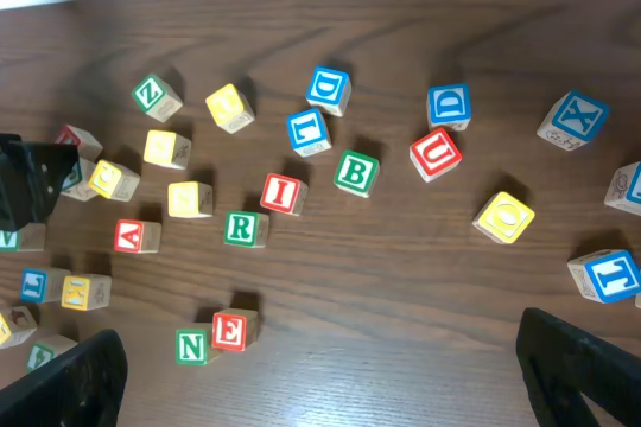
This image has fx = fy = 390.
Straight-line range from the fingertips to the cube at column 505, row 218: 24 centimeters.
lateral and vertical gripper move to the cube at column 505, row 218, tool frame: Right by 15 centimeters, down by 5 centimeters.
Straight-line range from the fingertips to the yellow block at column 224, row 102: 30 centimeters.
